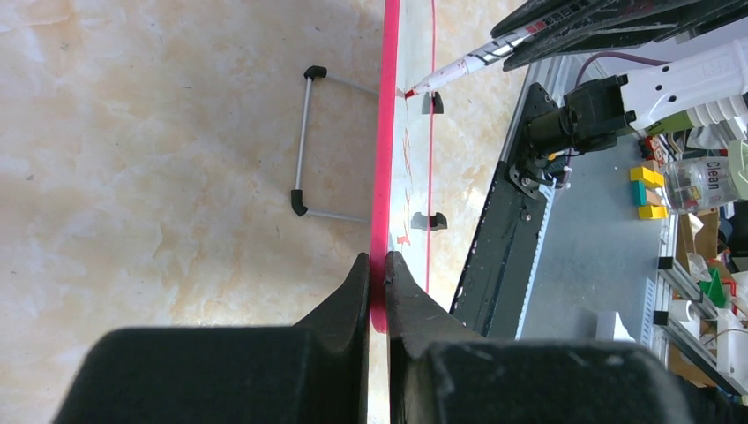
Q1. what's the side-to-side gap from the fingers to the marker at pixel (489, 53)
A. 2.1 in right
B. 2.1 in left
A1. A

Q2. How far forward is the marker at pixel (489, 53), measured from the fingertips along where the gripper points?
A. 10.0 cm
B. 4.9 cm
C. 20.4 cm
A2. A

